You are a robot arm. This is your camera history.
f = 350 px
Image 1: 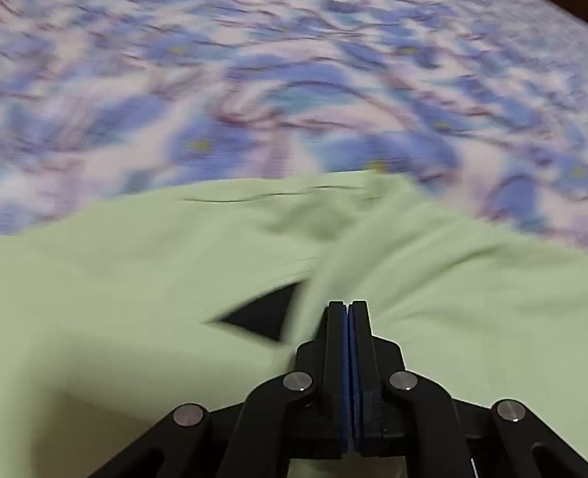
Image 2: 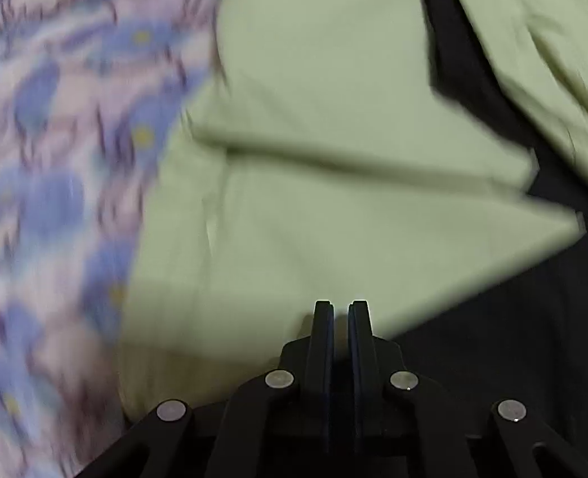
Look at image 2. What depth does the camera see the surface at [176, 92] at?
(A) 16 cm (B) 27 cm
(A) 16 cm
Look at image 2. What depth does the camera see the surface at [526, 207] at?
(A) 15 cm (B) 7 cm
(A) 15 cm
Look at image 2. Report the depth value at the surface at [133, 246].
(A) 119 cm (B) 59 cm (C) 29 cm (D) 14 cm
(D) 14 cm
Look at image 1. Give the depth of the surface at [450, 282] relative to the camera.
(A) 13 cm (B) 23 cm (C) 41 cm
(A) 13 cm
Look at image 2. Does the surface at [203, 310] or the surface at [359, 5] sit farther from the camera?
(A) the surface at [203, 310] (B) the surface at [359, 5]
(B) the surface at [359, 5]
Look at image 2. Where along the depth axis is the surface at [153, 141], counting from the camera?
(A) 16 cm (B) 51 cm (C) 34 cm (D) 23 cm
(A) 16 cm
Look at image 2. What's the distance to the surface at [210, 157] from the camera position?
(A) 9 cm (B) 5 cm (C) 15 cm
(C) 15 cm
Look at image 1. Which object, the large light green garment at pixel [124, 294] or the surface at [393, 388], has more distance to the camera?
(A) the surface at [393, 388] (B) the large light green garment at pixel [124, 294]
(B) the large light green garment at pixel [124, 294]
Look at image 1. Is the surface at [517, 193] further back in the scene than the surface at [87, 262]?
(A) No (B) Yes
(B) Yes
